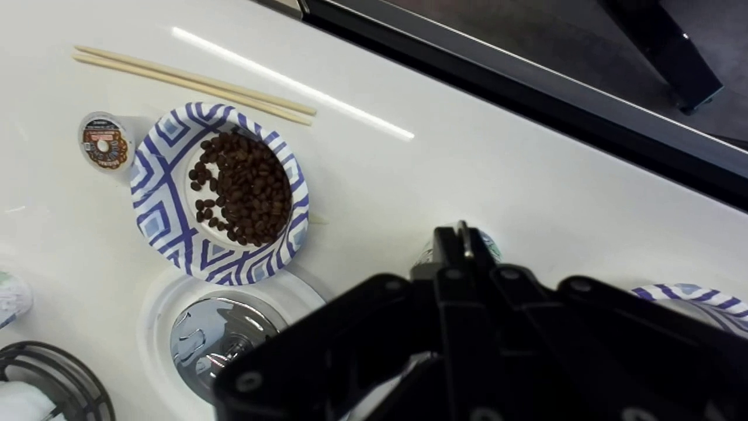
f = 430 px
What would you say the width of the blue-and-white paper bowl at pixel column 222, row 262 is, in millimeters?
148
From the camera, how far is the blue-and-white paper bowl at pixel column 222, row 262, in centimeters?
37.4
